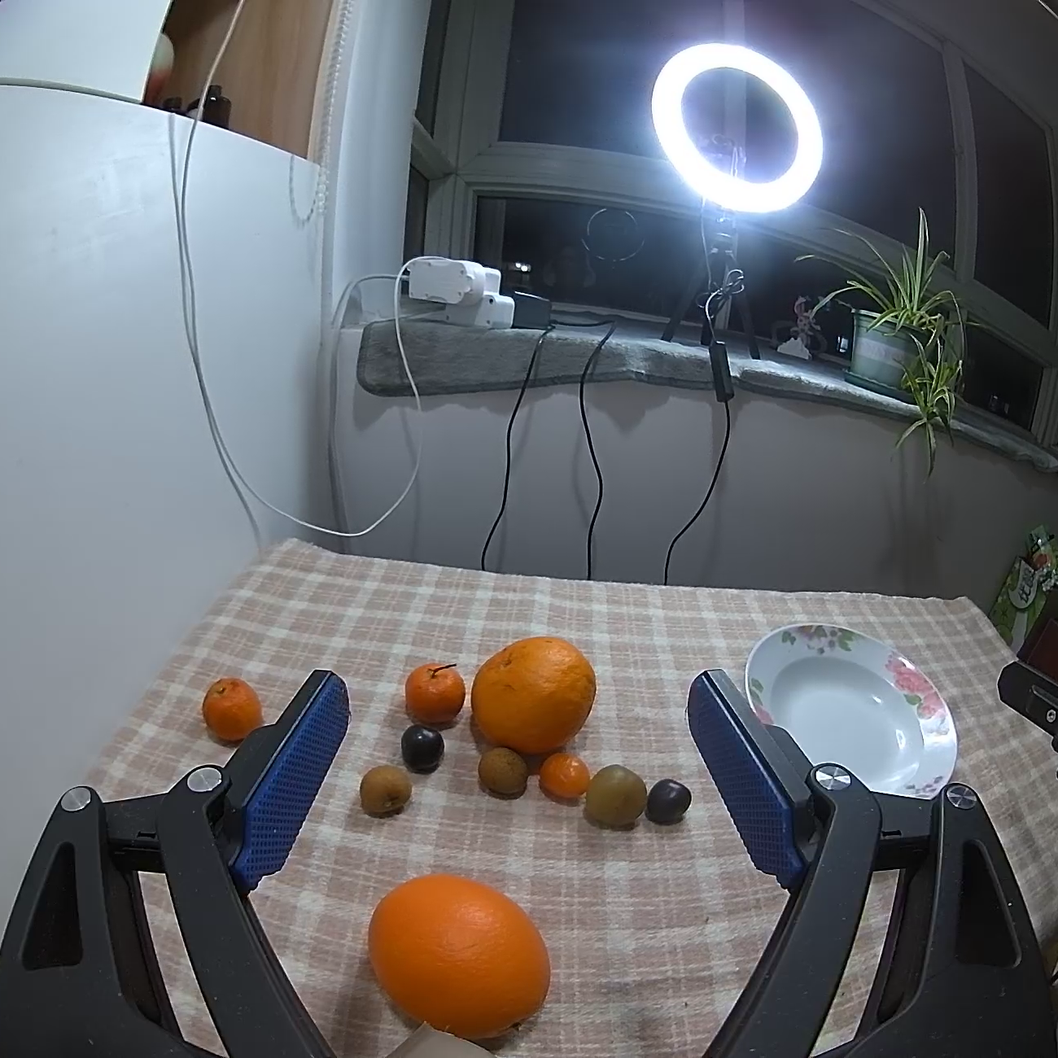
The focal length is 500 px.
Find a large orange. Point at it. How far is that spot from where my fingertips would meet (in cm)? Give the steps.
Where the fingertips would meet: at (517, 672), depth ≈ 13.1 cm
Large orange: at (535, 692), depth ≈ 25.5 cm
Ahead = object depth − fingertip depth = 25.5 − 13.1 = 12.4 cm
Right of the fingertips ≈ 0.9 cm
Down from the fingertips ≈ 4.4 cm
Straight-line distance = √(ahead² + right² + down²) = √(12.4² + 0.9² + 4.4²) = 13.2 cm
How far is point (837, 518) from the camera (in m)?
0.60
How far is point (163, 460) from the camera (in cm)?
28.5
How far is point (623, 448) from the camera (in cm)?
57.6
